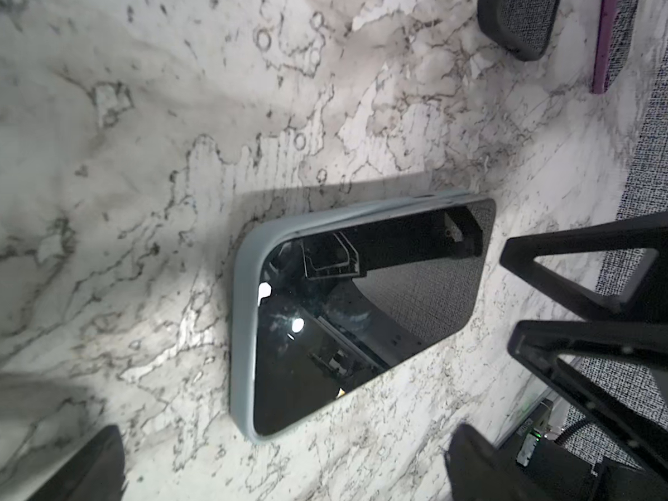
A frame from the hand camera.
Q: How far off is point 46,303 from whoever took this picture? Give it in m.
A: The camera is 0.077 meters from point 46,303.
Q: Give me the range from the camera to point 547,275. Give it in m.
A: The depth is 0.208 meters.
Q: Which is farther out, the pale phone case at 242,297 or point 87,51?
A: That would be the pale phone case at 242,297.
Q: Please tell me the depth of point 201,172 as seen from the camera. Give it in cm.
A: About 9.8 centimeters from the camera.
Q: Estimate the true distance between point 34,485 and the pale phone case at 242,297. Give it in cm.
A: Best guess: 6.7 centimeters.
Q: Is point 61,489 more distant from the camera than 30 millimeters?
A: yes
